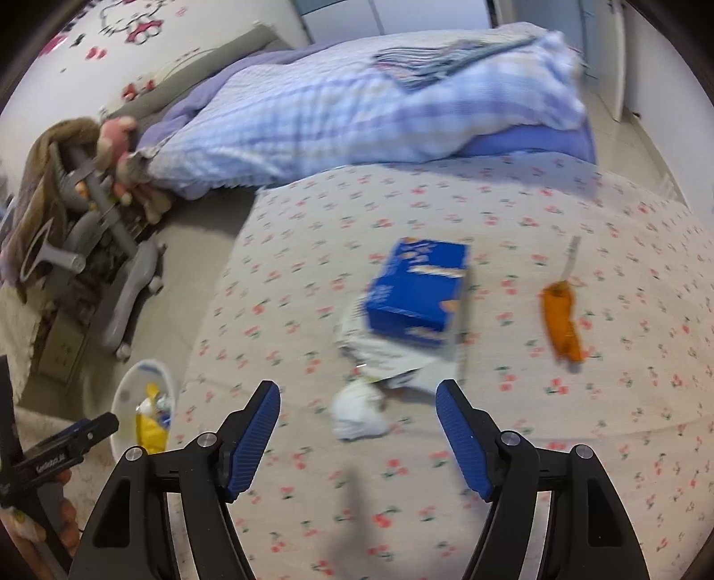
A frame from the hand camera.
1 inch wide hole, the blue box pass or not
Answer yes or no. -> No.
